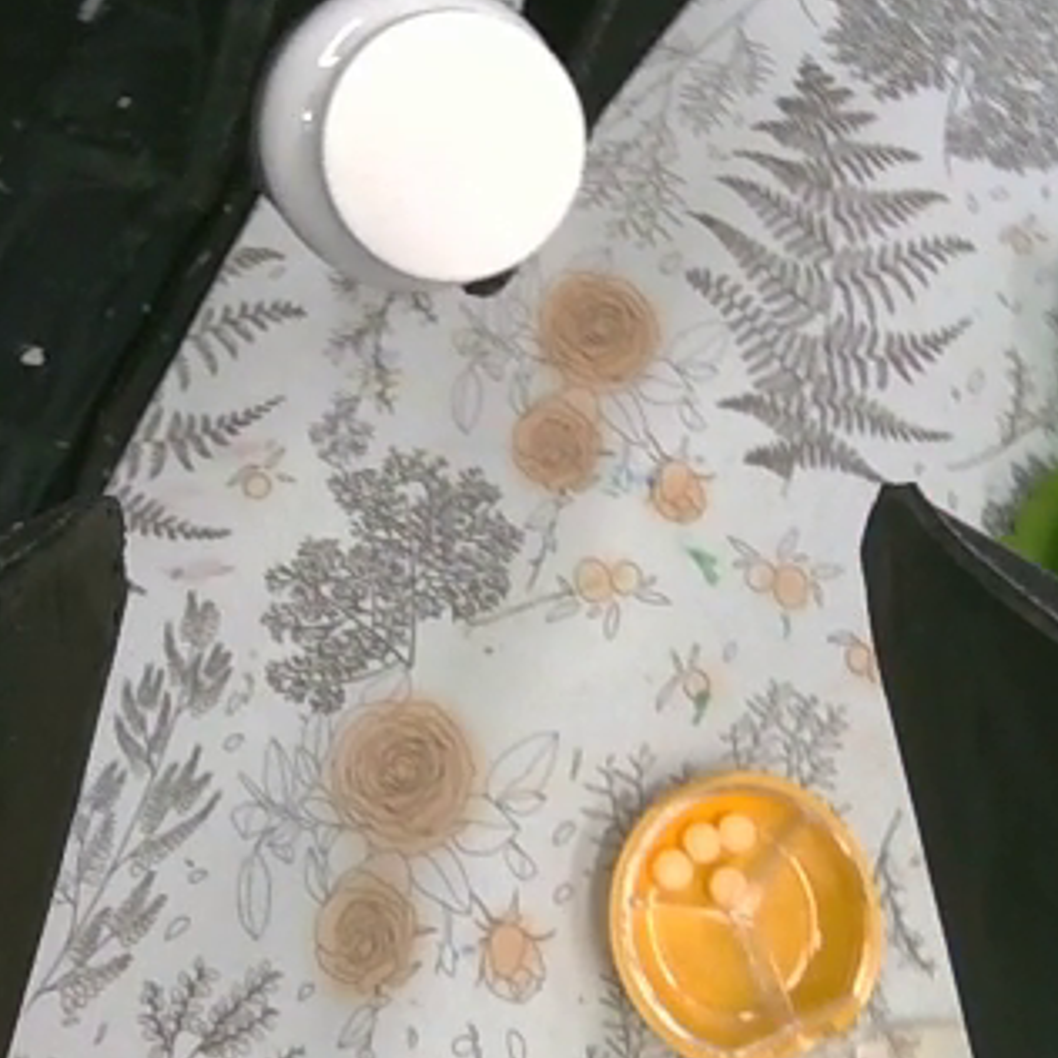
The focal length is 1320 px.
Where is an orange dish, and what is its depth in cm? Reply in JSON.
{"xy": [748, 932], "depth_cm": 35.2}
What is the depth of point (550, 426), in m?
0.402
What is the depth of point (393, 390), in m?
0.397
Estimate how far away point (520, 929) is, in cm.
34.9
